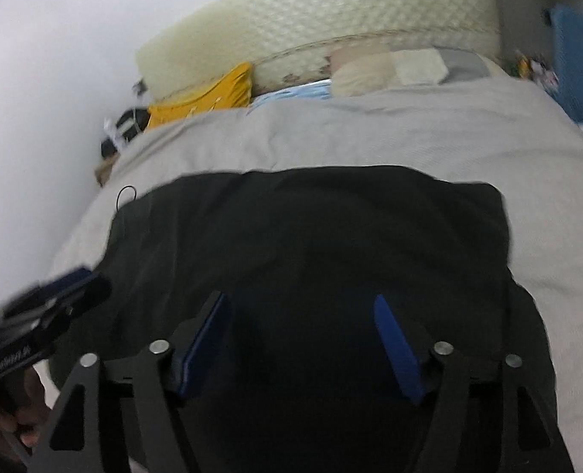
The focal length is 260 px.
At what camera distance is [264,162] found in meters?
0.580

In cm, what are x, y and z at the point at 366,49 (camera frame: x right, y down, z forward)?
(28.1, -70.9, 77.9)

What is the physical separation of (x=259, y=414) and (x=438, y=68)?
3.053ft

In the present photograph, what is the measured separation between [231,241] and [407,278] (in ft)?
0.447

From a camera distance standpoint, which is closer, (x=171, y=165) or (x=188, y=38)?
(x=171, y=165)

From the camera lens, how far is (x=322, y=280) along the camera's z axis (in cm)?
17.2

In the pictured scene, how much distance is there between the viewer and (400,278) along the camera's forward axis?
16.9 centimetres

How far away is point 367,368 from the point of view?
0.431 feet

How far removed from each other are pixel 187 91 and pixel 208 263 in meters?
1.296

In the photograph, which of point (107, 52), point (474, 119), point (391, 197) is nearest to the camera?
point (391, 197)

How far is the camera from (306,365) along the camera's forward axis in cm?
13.7

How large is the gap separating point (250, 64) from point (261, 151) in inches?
25.97

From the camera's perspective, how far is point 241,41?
2.978 ft

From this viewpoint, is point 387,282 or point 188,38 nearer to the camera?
point 387,282

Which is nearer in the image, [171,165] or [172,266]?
[172,266]

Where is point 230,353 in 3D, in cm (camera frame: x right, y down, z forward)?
(-3.7, 7.1, 14.5)

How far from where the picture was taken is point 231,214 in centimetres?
23.0

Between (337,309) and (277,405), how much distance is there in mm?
69

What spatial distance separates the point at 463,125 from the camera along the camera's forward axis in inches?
17.21

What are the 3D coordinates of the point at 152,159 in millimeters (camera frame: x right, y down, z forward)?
(-542, -295, 886)

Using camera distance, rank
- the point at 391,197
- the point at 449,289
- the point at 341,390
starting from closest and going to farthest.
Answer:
the point at 341,390
the point at 449,289
the point at 391,197

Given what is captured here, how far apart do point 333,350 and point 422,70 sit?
0.861 m

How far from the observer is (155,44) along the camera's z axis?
0.934 metres
